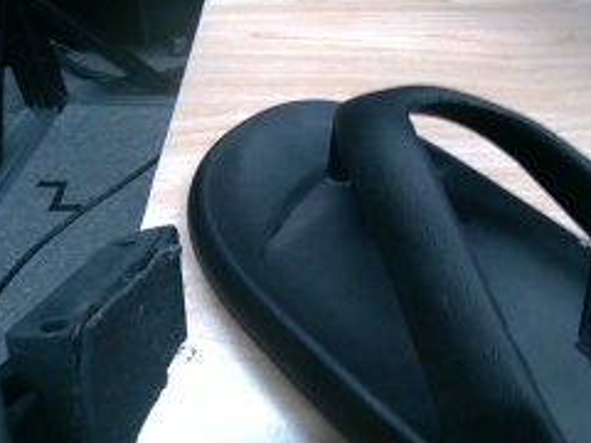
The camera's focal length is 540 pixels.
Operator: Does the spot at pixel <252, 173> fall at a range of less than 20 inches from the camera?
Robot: Yes.
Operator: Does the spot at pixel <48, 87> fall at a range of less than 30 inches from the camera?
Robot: No.
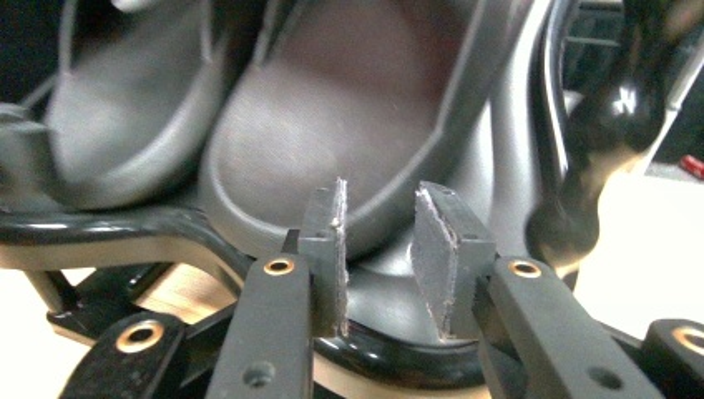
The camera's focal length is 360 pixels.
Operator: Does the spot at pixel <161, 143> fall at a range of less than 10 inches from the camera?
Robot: Yes.
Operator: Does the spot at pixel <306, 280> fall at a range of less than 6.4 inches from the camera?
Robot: Yes.
